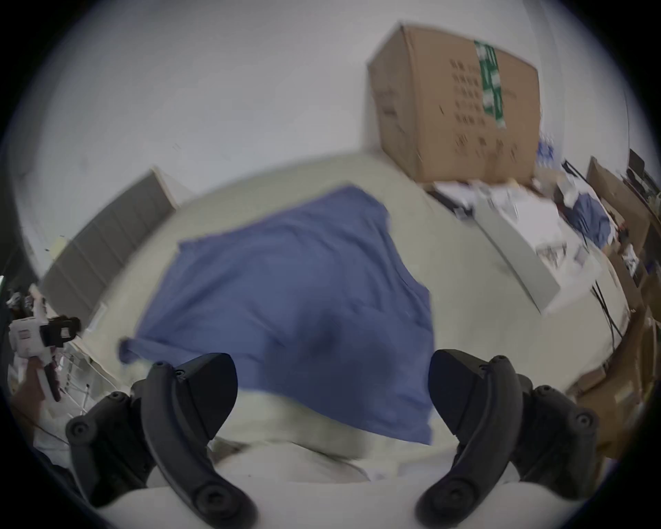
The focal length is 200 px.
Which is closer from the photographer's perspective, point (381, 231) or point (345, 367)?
point (345, 367)

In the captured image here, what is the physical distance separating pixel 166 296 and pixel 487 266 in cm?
70.7

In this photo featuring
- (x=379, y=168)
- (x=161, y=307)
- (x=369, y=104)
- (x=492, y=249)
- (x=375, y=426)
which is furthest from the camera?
(x=369, y=104)

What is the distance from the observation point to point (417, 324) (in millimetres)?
245

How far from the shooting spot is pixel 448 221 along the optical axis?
1.266ft

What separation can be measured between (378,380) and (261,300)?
22.5 centimetres

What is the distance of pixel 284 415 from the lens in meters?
0.20

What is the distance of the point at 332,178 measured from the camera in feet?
2.20

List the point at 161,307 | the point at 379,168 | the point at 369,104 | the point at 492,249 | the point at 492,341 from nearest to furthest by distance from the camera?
the point at 492,341 → the point at 492,249 → the point at 161,307 → the point at 379,168 → the point at 369,104

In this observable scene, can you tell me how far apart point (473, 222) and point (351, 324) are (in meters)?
0.37

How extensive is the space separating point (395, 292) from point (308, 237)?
0.695 feet

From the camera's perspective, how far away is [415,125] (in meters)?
0.43

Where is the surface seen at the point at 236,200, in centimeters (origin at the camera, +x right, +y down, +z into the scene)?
(-39.5, -27.1, 73.9)

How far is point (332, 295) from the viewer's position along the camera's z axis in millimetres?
304

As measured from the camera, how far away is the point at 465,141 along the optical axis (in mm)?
419

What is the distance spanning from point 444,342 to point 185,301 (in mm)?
483

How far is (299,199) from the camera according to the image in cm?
58.6

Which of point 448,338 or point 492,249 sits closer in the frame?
point 448,338

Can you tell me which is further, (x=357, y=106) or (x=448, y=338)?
(x=357, y=106)

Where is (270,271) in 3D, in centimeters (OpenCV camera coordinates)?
(-11.5, 1.2, 36.5)

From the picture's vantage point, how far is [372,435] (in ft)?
0.54

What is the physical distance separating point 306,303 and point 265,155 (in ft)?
3.46

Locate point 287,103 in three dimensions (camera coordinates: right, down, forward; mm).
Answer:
(-232, -866, 805)
